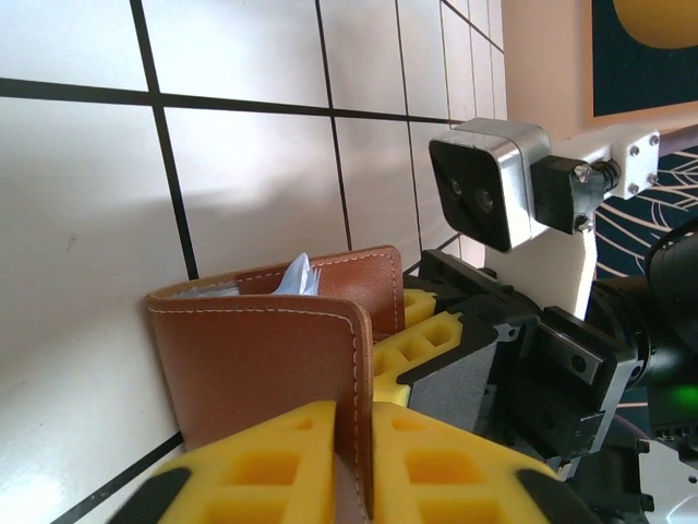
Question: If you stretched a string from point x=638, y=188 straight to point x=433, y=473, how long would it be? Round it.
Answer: 13 centimeters

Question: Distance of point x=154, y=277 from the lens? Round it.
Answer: 13 centimeters

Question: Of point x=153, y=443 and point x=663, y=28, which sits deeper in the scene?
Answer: point x=663, y=28

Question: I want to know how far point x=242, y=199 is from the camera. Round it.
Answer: 16 centimeters

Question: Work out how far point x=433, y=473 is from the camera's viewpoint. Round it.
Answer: 7 centimeters

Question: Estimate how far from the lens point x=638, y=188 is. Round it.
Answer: 14 centimeters

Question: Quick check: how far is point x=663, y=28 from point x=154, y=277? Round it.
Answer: 71 centimeters

